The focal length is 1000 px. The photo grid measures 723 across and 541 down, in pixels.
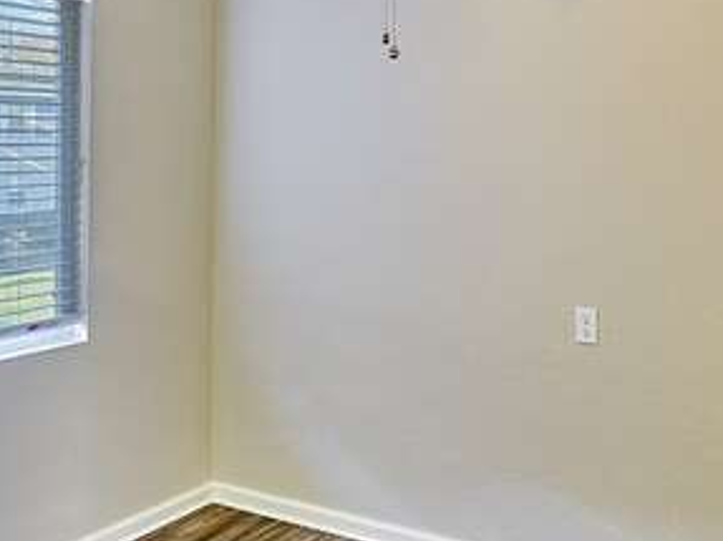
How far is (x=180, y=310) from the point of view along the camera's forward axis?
3924mm

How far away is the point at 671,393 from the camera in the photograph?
305 centimetres

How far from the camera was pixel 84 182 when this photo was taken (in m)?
3.50

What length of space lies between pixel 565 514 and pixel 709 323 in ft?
2.66

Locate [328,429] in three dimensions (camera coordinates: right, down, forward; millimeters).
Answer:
(-124, 607, 3786)

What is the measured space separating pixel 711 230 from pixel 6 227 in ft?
7.22

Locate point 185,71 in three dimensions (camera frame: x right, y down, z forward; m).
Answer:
(-0.66, -0.75, 3.87)

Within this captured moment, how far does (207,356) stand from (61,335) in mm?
718

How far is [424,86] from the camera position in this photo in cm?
347

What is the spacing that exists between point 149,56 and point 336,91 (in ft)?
2.25

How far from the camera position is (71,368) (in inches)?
137

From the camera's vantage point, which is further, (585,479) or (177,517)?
(177,517)

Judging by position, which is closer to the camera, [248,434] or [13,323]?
[13,323]

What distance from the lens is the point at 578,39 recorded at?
3.15m

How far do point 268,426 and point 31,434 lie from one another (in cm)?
95

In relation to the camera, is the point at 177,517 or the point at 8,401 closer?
the point at 8,401

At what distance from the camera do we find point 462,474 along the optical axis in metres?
3.47

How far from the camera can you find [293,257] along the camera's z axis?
384 centimetres

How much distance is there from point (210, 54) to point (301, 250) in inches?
33.6

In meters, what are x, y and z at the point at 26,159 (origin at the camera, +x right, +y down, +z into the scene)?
(-1.09, -0.36, 3.33)

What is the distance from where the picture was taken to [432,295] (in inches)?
138
